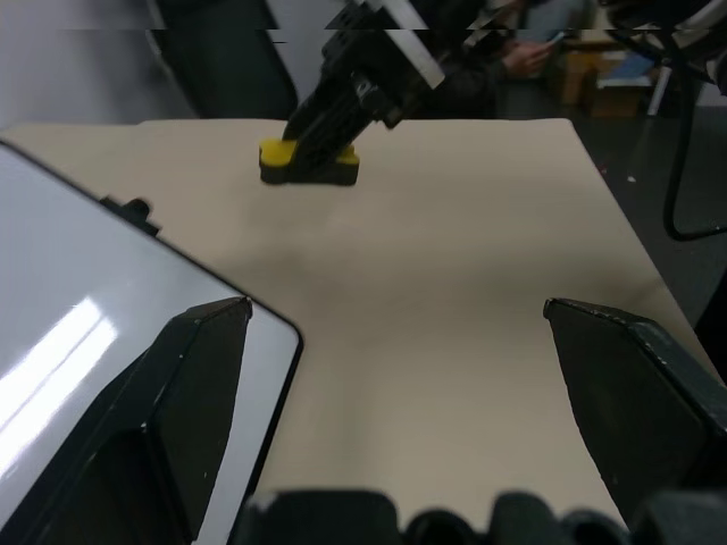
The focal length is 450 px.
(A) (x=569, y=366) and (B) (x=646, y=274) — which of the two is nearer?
(A) (x=569, y=366)

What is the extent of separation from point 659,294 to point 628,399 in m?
0.295

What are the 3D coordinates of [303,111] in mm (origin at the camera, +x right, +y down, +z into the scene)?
(-36, -97, 269)

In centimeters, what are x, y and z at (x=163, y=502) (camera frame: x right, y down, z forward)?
(-2.9, 3.3, 6.4)

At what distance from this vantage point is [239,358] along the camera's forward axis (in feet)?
0.319

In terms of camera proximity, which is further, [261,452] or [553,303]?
[261,452]

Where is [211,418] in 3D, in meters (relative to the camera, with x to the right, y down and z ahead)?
(-0.026, 0.025, 0.077)

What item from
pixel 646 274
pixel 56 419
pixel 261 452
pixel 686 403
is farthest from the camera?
pixel 646 274

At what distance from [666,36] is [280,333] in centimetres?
27.4

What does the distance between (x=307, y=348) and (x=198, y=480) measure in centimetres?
21.2

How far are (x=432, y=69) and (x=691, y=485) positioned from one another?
224mm

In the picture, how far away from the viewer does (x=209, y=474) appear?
76 mm

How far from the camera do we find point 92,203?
0.248m

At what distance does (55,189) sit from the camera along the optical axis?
0.784 ft

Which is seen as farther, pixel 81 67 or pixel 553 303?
pixel 81 67

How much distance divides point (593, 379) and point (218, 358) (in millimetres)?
70

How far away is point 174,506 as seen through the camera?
6.5 centimetres

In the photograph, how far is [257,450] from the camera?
0.719 ft

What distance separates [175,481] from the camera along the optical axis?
0.208 feet

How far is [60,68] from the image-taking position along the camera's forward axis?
0.812 m

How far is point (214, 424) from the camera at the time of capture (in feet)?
0.259

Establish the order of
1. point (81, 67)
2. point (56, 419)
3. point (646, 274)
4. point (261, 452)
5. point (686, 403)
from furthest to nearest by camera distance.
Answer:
point (81, 67), point (646, 274), point (261, 452), point (56, 419), point (686, 403)

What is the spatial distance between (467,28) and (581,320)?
0.656 ft
